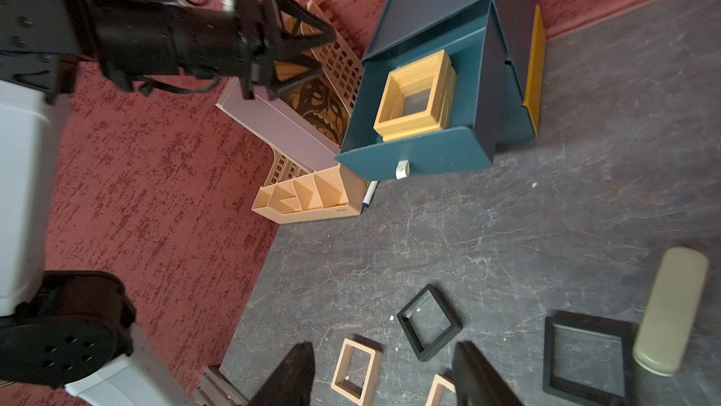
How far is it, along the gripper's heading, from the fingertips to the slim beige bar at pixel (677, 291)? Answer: Around 5 inches forward.
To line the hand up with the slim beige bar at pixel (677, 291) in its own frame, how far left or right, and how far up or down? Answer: It's 10 inches to the right and 3 inches down.
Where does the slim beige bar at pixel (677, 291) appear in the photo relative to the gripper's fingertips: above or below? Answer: In the photo, the slim beige bar at pixel (677, 291) is above the gripper's fingertips.
